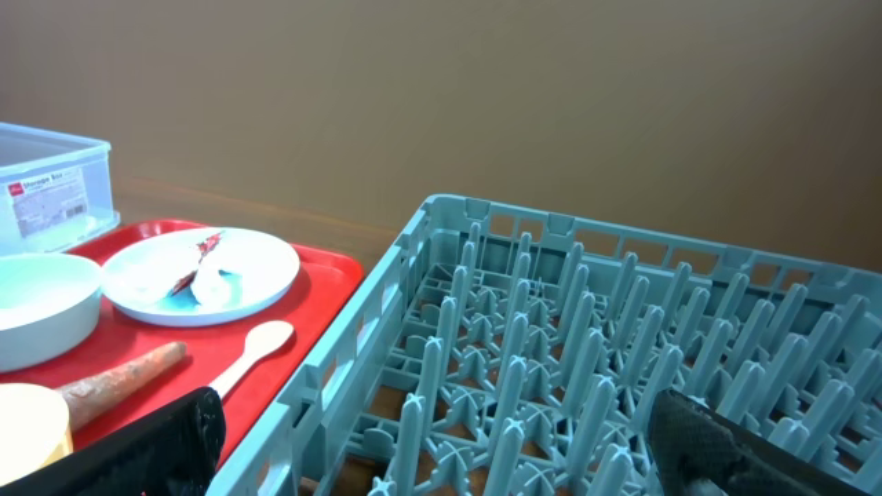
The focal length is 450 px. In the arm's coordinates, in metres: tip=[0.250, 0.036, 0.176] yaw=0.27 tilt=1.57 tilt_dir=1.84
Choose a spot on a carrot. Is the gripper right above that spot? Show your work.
Carrot: pixel (124, 379)
Spot straight below the gripper: below the picture
Error right in the picture ≈ -0.200 m
Error up in the picture ≈ 0.169 m
Picture right, in the arm's axes = (cos(yaw), sin(yaw)) = (cos(0.27), sin(0.27)) = (0.964, 0.267)
Picture up, in the arm's axes = (-sin(yaw), cos(yaw)) = (-0.267, 0.964)
Move = error right * picture right + error up * picture up = -0.200 * (0.964, 0.267) + 0.169 * (-0.267, 0.964) = (-0.238, 0.110) m
Goal = tip + move = (0.250, 0.036) + (-0.238, 0.110) = (0.012, 0.146) m
Distance to move = sqrt((-0.238)^2 + 0.110^2) = 0.262 m
Lined up (within 0.02 m)? 0.262 >= 0.02, so no
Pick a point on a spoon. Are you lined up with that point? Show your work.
Spoon: pixel (248, 350)
Spot straight below the gripper: below the picture
Error right in the picture ≈ -0.138 m
Error up in the picture ≈ 0.229 m
Picture right, in the arm's axes = (cos(yaw), sin(yaw)) = (cos(0.27), sin(0.27)) = (0.964, 0.267)
Picture up, in the arm's axes = (-sin(yaw), cos(yaw)) = (-0.267, 0.964)
Move = error right * picture right + error up * picture up = -0.138 * (0.964, 0.267) + 0.229 * (-0.267, 0.964) = (-0.194, 0.184) m
Goal = tip + move = (0.250, 0.036) + (-0.194, 0.184) = (0.056, 0.220) m
Distance to move = sqrt((-0.194)^2 + 0.184^2) = 0.267 m
Lined up (within 0.02 m)? 0.267 >= 0.02, so no
